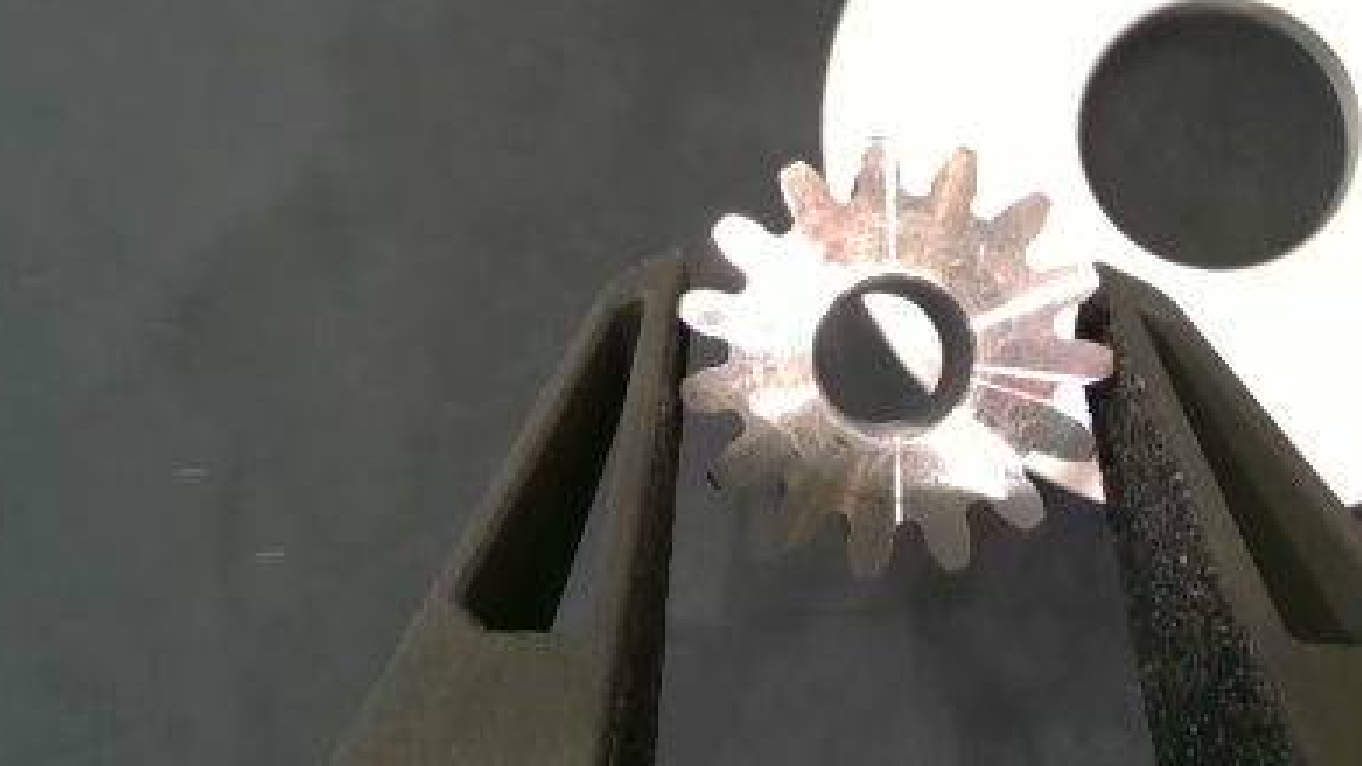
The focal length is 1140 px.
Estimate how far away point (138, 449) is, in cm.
21.4
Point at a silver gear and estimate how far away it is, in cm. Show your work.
Position in the image: (877, 473)
Edges: (724, 362), (1106, 347)
Size in pixels = sqrt((1106 - 724)**2 + (362 - 347)**2) = 382 px
Actual size ~ 3.6 cm
Distance = focal length * actual size / size in pixels = 1140 * 3.6 / 382 = 10.7 cm
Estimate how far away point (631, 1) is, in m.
0.218
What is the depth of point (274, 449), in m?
0.213
